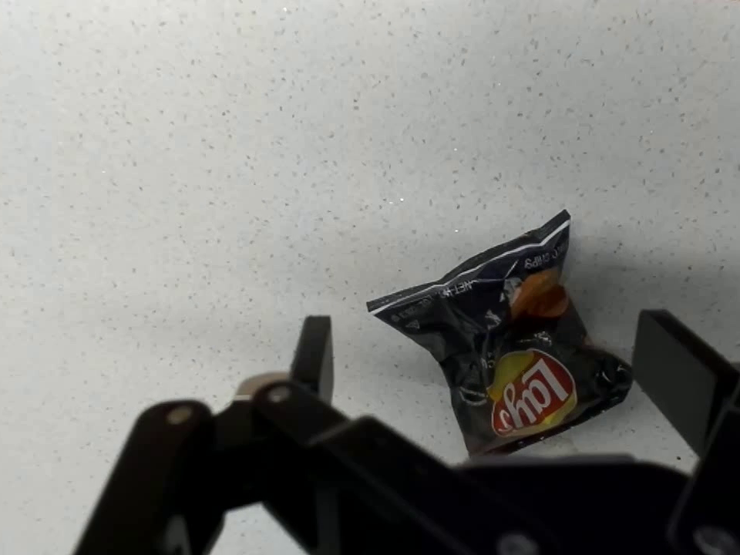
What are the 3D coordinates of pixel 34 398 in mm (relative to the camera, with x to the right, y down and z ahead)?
(-270, 97, 458)

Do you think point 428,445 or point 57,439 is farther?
point 57,439

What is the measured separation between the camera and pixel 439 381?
40.1 cm

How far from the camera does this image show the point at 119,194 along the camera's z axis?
1.292 feet

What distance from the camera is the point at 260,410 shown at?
109 mm

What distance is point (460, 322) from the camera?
1.070 feet

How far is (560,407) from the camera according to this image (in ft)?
1.118

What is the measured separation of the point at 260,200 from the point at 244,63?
8.7cm

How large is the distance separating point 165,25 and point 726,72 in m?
0.337

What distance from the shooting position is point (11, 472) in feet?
1.588

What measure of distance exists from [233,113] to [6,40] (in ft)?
0.524

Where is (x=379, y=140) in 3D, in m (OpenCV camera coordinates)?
(0.006, -0.087, 0.356)

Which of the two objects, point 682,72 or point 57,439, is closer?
point 682,72

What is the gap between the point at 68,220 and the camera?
1.331ft

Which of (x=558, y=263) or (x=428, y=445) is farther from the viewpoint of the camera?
(x=428, y=445)

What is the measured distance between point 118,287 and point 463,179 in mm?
261

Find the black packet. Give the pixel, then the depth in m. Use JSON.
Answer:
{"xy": [510, 338], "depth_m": 0.340}

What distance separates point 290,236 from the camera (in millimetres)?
385
